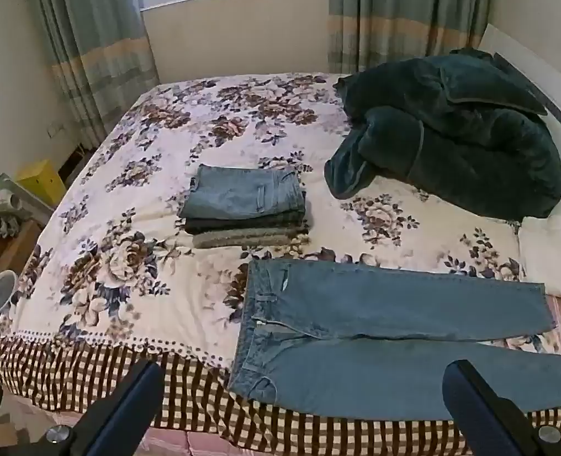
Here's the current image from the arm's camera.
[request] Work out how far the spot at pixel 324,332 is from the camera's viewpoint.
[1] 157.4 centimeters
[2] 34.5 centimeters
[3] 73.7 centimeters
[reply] 3
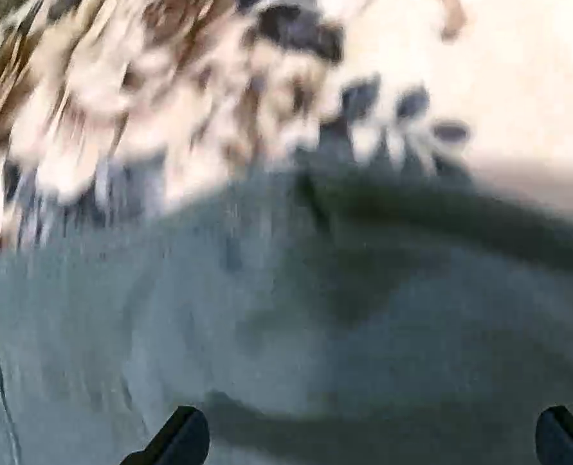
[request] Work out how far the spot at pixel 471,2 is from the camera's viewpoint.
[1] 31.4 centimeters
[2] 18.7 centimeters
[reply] 2
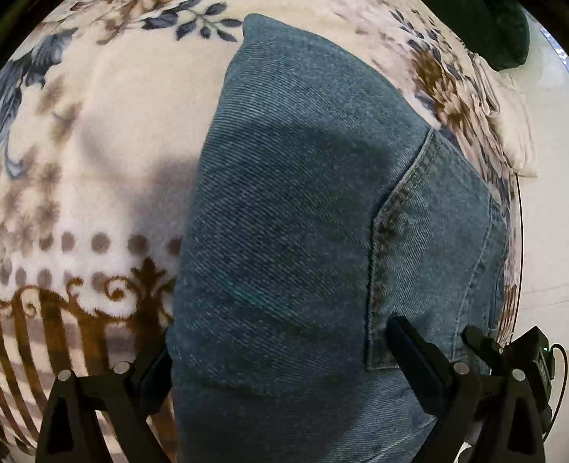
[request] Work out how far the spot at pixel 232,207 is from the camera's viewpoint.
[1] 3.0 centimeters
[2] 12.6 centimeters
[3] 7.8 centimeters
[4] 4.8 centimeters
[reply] 3
